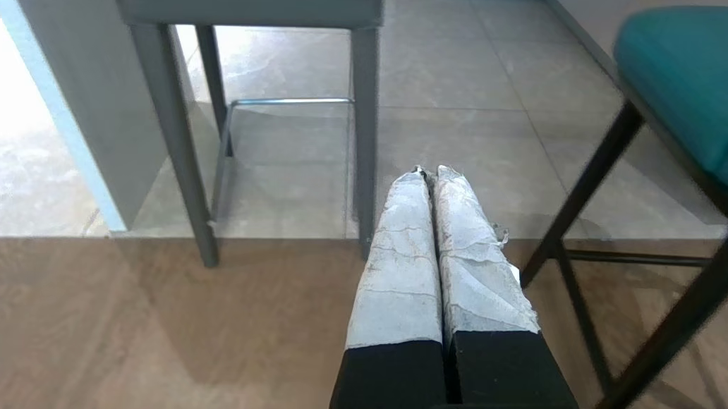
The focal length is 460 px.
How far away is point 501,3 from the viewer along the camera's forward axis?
2.306 metres

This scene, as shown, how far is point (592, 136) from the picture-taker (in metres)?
1.451

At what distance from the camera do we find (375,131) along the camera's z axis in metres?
0.836

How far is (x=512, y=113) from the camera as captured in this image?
60.91 inches

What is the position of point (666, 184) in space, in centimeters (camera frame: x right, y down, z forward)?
(87.0, -5.8, 127.0)

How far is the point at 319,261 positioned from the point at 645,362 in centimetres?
67.3

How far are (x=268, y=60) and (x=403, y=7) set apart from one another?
82.5 cm

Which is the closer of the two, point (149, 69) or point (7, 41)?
point (149, 69)

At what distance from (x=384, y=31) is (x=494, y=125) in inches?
31.78

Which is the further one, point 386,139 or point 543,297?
point 386,139

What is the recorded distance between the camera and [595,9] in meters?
1.778

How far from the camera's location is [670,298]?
985mm

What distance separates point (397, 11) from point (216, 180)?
1517 mm

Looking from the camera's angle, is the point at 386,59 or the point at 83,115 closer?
the point at 83,115

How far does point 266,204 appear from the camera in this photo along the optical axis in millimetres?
1178

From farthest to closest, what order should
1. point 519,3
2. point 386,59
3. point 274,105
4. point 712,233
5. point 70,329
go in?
point 519,3 > point 386,59 > point 274,105 > point 712,233 > point 70,329

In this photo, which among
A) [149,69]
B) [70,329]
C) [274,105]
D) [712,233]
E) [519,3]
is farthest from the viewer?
[519,3]

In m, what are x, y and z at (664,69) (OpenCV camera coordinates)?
(0.335, -0.151, 0.493)

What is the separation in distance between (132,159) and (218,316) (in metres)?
0.461

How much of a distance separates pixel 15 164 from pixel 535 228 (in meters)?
1.394

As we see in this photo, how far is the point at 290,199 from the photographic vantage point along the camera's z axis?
3.937 feet

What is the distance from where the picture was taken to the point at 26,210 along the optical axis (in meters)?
1.151

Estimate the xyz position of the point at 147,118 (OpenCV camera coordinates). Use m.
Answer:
(-0.556, -0.222, 1.202)
